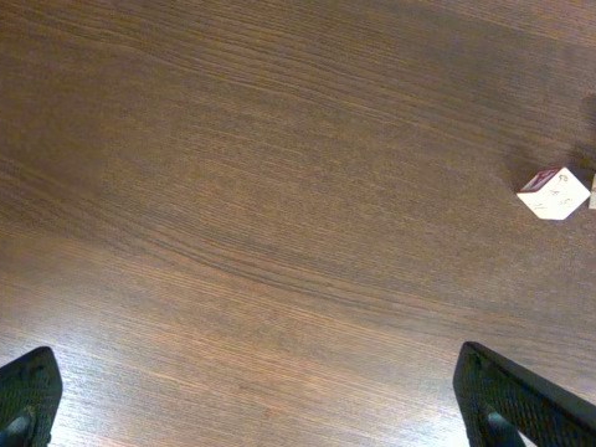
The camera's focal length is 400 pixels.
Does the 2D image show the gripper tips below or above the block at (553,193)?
The gripper tips appear below the block at (553,193) in the 2D image.
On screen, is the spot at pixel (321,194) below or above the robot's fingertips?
In the frame, the spot at pixel (321,194) is above the robot's fingertips.
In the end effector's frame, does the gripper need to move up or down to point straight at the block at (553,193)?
Move the gripper down.
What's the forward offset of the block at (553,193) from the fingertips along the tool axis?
About 222 millimetres along the axis.
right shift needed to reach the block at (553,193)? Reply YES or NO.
YES
